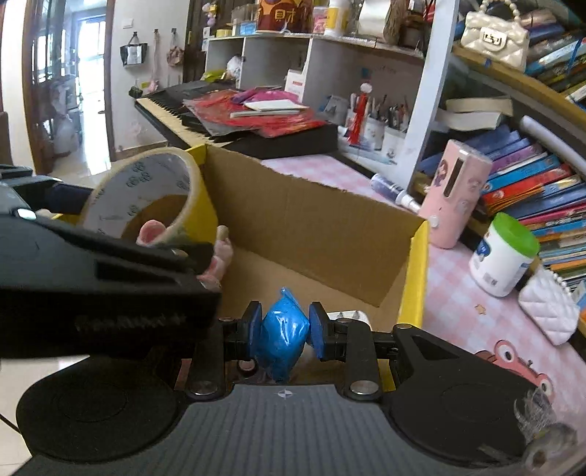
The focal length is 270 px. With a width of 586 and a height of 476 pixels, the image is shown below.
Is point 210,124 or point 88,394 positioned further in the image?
point 210,124

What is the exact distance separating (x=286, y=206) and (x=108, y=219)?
16.9 cm

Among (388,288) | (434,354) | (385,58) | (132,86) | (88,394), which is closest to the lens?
(88,394)

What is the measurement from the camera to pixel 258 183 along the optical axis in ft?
0.90

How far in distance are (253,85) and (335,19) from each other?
545 millimetres

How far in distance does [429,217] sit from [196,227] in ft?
1.27

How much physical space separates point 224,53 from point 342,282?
1403 millimetres

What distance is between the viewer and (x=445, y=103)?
0.43 meters

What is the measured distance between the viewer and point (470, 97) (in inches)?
16.16

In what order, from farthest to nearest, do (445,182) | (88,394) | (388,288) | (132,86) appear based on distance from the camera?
(132,86) → (445,182) → (388,288) → (88,394)

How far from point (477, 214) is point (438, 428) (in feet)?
1.76

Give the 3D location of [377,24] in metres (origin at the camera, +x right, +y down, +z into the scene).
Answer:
(0.179, -0.418, 0.374)

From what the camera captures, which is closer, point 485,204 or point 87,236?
point 87,236

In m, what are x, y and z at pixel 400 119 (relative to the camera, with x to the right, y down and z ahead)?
(0.332, -0.348, 0.665)

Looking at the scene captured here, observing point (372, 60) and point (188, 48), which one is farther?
point (188, 48)

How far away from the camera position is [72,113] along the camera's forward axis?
2.22 metres

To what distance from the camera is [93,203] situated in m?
0.14

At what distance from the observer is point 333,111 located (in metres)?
0.78

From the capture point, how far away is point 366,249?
0.26 meters

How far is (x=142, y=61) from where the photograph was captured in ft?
5.82

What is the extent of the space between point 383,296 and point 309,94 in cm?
70.9

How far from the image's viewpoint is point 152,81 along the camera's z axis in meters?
1.95

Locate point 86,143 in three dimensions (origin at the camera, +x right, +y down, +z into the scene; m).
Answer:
(-2.251, -1.147, 2.389)
